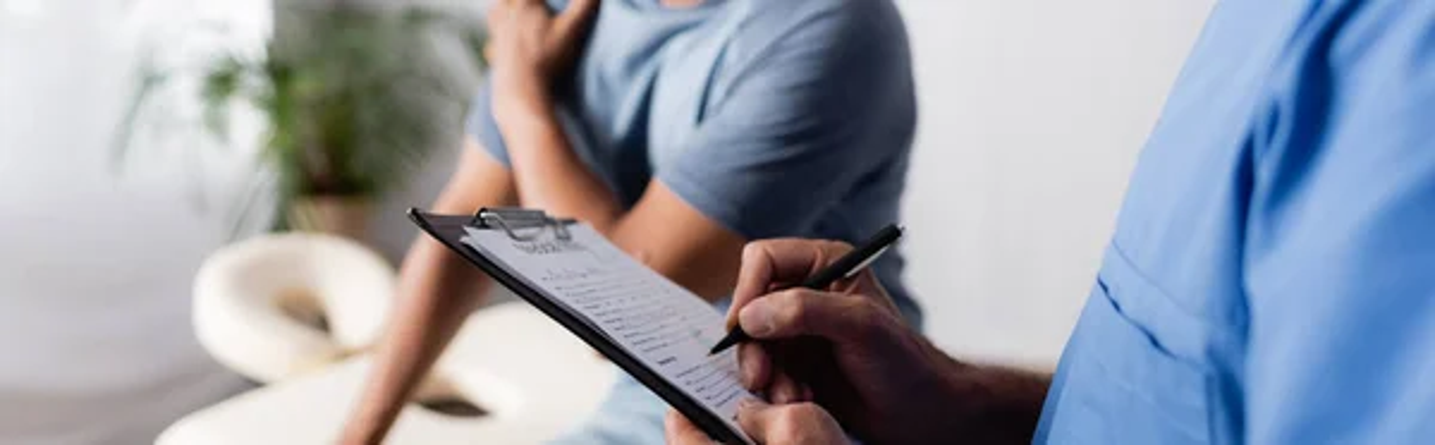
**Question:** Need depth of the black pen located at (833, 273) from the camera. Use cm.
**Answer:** 129.7 cm.

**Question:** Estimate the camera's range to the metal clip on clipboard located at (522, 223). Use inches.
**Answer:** 52.3 in.

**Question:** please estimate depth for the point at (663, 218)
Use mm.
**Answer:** 1588 mm.

